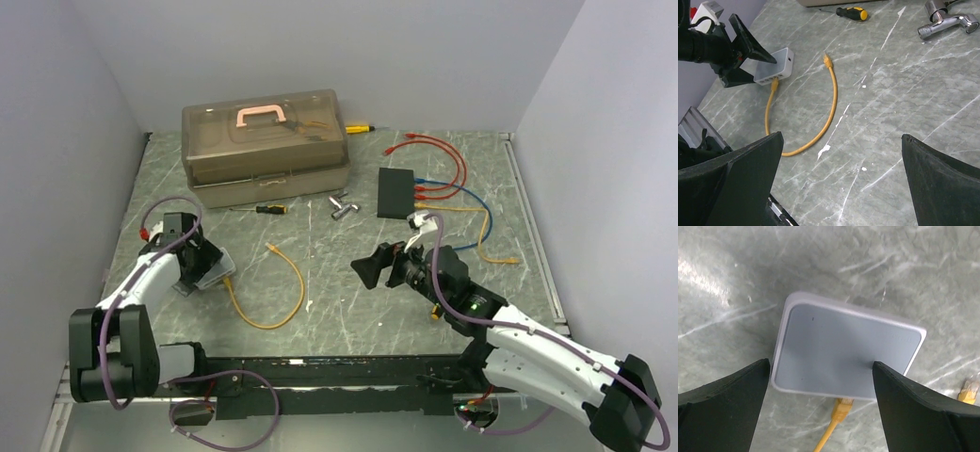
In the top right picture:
The metal fitting at (946, 22) is on the left or the right of the end effector?

right

What forward advance puts the fingertips level with the metal fitting at (946, 22)? Report lengths in cm.

about 22.5 cm

